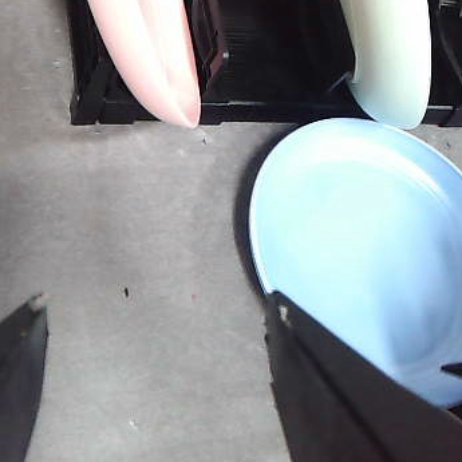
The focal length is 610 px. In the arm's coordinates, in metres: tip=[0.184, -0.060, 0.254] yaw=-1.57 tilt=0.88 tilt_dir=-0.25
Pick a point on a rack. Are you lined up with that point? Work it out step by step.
Rack: at (256, 59)
Spot straight below the gripper: (32, 423)
Offset right in the picture ≈ 0.140 m
Offset up in the picture ≈ 0.253 m
Picture right, in the arm's axes = (cos(yaw), sin(yaw)) = (cos(-1.57), sin(-1.57)) = (0.001, -1.000)
Picture up, in the arm's axes = (-sin(yaw), cos(yaw)) = (1.000, 0.001)
Move = offset right × picture right + offset up × picture up = 0.140 × (0.001, -1.000) + 0.253 × (1.000, 0.001) = (0.253, -0.140) m
New position = tip + move = (0.184, -0.060) + (0.253, -0.140) = (0.437, -0.200) m
Length of the move = √(0.253² + (-0.140)²) = 0.289 m
Lined up (within 0.02 m)? 0.289 ≥ 0.02, so no
